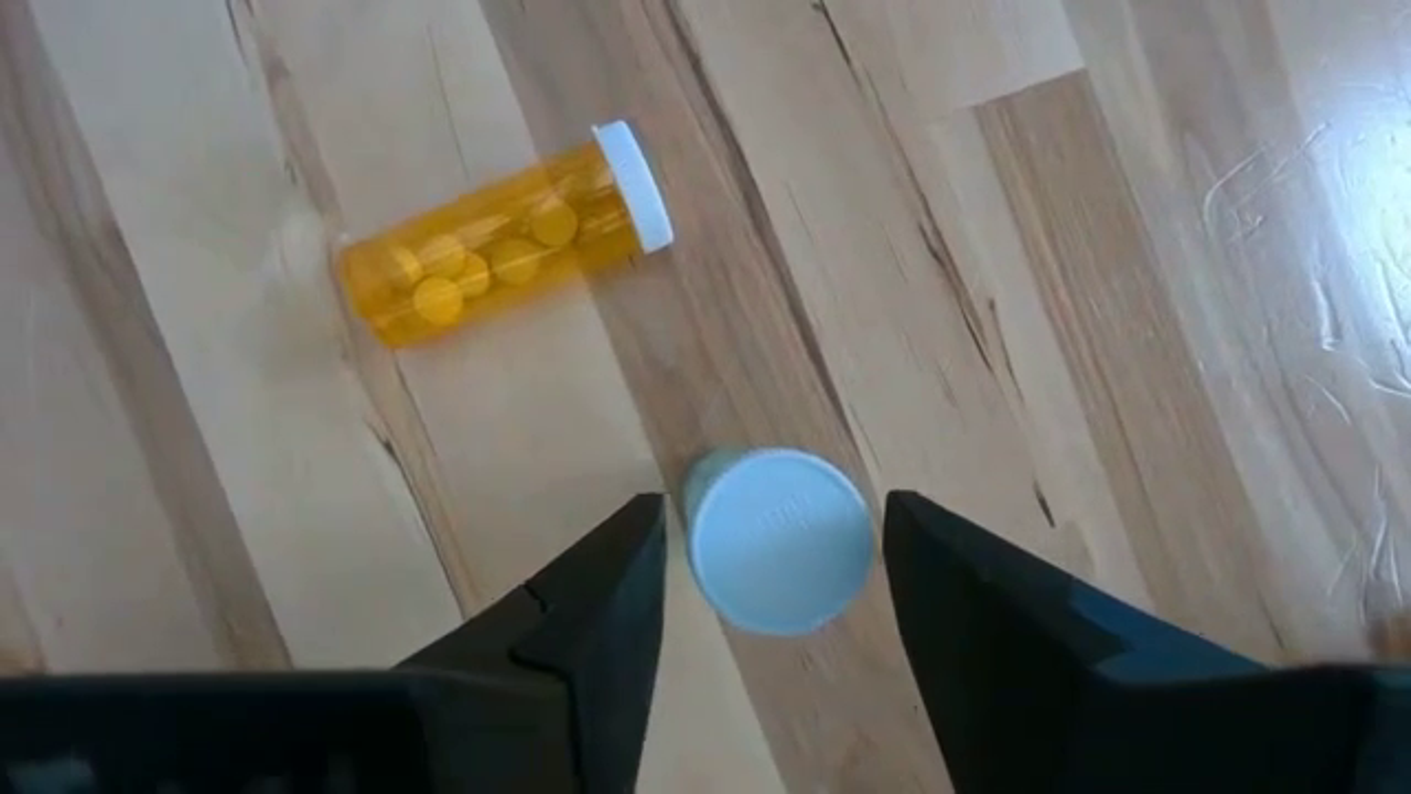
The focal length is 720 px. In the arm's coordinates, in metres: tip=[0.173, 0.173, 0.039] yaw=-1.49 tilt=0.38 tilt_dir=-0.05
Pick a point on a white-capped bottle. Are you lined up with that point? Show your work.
White-capped bottle: at (772, 537)
Spot straight below the gripper: (788, 519)
Offset right in the image ≈ -0.003 m
Offset up in the image ≈ -0.002 m
Image right, in the arm's axes = (cos(yaw), sin(yaw)) = (cos(-1.49), sin(-1.49)) = (0.081, -0.997)
Image up, in the arm's axes = (-sin(yaw), cos(yaw)) = (0.997, 0.081)
Move = offset right * image right + offset up * image up = -0.003 * (0.081, -0.997) + (-0.002) * (0.997, 0.081) = (-0.002, 0.003) m
New position = tip + move = (0.173, 0.173) + (-0.002, 0.003) = (0.171, 0.176) m
Length of the move = sqrt((-0.002)^2 + 0.003^2) = 0.004 m
Lined up (within 0.02 m)? 0.004 < 0.02, so yes
